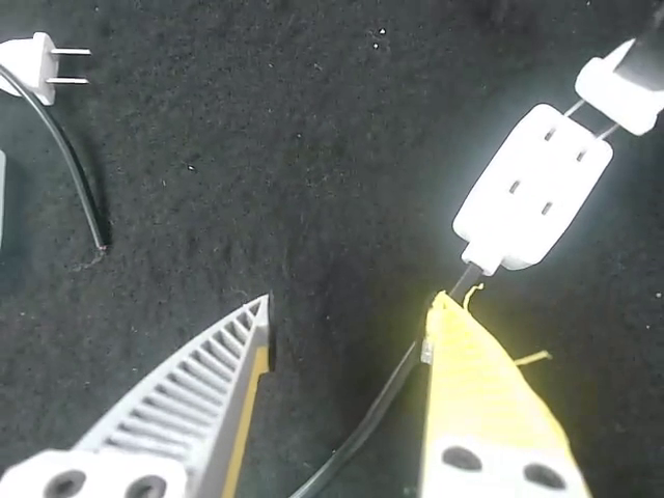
which one closer to camera, the spot at [234, 37] or the spot at [411, 306]?
(1) the spot at [411, 306] (2) the spot at [234, 37]
-> (1) the spot at [411, 306]
From this vantage point, how far off is the spot at [502, 231]?
(1) 22.0 inches (2) 5.7 inches (3) 11.2 inches (4) 2.9 inches
-> (2) 5.7 inches
Give an estimate of the distance between the spot at [411, 306] and the spot at [34, 197].
(1) 3.0 inches (2) 11.2 inches (3) 1.5 inches (4) 5.8 inches
-> (4) 5.8 inches
Is the spot at [569, 38] nearer to the camera than the spot at [629, 363], or the other way round?
(1) the spot at [569, 38] (2) the spot at [629, 363]
-> (2) the spot at [629, 363]
The spot at [461, 199] is how far from the camera?
(1) 63.7 inches (2) 30.4 inches (3) 6.9 inches (4) 14.5 inches
-> (3) 6.9 inches
I need to know: is the spot at [34, 197] over 3.4 inches from the camera?
(1) Yes (2) No
-> (1) Yes
